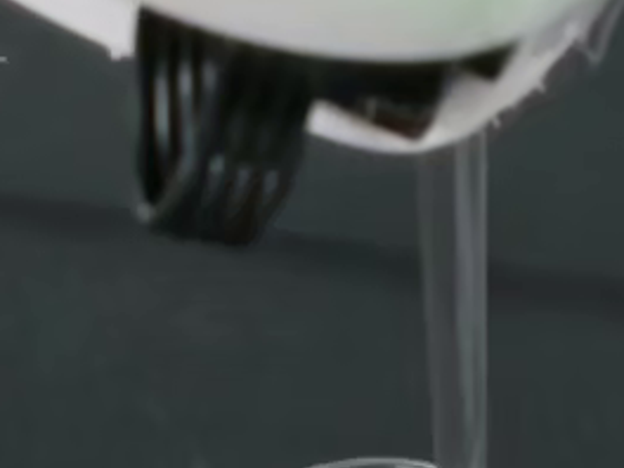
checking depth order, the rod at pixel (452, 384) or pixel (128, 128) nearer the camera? The rod at pixel (452, 384).
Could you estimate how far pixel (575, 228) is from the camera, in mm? 422 mm.
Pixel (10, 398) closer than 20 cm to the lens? No.
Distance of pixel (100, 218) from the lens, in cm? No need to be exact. 46 cm.
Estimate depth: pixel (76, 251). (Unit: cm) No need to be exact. 45 cm.
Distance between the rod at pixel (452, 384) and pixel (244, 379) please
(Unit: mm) 59 mm.
